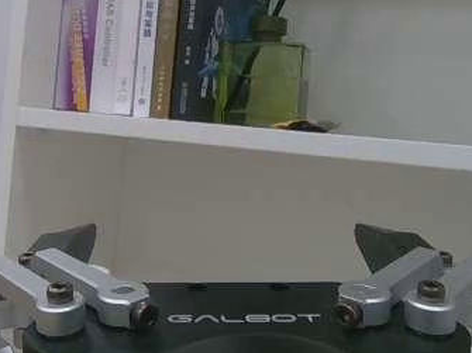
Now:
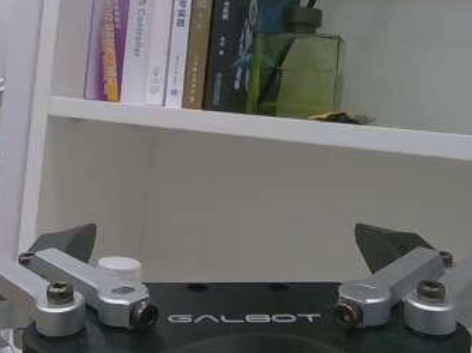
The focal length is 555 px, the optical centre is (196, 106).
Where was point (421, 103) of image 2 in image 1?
[387, 108]
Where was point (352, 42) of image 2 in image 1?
[318, 50]
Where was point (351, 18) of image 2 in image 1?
[318, 25]
